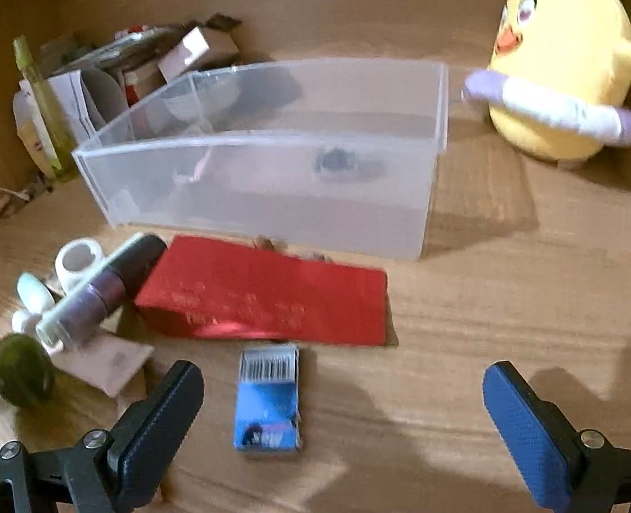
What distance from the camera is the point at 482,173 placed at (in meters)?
0.245

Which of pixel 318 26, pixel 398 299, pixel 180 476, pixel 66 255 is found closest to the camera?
pixel 180 476

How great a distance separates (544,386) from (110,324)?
241 millimetres

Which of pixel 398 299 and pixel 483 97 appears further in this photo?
pixel 483 97

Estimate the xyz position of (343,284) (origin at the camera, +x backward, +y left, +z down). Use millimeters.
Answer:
(-178, -14, 14)

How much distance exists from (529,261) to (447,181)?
0.302ft

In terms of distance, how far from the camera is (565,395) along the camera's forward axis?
0.117 metres

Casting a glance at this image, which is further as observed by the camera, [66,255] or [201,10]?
[201,10]

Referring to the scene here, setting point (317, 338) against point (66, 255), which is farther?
point (66, 255)

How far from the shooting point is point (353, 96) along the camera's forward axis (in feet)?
0.920

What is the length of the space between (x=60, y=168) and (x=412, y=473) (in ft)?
1.620

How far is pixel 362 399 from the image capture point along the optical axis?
13.8cm

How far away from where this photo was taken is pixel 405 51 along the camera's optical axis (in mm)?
332

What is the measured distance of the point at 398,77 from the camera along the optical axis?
0.255m

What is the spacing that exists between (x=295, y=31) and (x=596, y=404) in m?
0.438

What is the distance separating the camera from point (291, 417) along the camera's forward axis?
0.129 meters

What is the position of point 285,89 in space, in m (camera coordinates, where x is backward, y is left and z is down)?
(-0.293, 0.030, -0.153)

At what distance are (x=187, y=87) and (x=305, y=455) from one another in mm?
338

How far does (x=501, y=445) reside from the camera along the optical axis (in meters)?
0.110

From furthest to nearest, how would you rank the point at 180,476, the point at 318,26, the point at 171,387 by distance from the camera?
1. the point at 318,26
2. the point at 180,476
3. the point at 171,387

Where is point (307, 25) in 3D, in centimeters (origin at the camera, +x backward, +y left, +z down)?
(-34.0, 1.5, -26.9)

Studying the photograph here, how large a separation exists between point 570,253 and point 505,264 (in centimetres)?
5.0

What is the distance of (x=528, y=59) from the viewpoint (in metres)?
0.186
